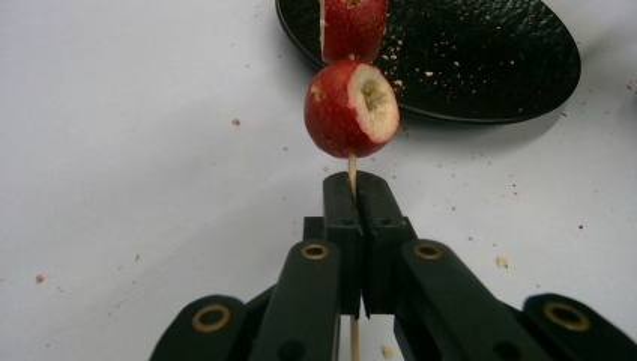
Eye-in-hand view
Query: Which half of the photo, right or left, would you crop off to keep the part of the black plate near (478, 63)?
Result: left
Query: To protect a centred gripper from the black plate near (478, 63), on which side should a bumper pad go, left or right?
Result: right
